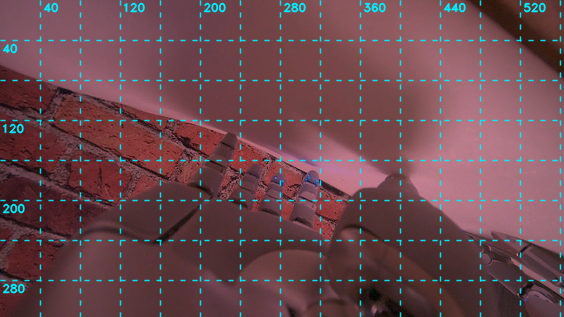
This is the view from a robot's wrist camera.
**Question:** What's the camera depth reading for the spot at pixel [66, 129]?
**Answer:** 312 mm

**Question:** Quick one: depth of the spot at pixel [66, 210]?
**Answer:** 311 mm

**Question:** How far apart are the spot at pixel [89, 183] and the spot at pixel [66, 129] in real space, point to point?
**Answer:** 86 mm

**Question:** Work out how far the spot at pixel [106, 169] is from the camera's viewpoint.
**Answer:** 330 mm

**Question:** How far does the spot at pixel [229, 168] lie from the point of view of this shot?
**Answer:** 406 mm

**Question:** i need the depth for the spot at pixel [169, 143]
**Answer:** 365 mm

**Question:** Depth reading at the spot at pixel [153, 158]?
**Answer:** 355 mm

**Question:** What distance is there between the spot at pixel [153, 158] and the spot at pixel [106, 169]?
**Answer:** 70 mm

